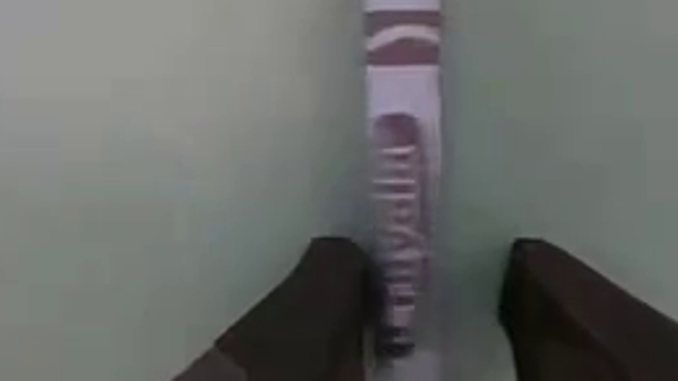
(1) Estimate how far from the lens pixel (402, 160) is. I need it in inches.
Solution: 4 in
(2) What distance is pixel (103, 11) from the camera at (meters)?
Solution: 0.10 m
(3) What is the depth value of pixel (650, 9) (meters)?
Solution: 0.10 m
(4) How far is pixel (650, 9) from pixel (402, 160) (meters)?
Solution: 0.03 m
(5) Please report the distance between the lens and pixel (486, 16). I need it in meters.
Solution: 0.10 m
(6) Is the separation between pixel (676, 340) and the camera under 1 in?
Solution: Nope
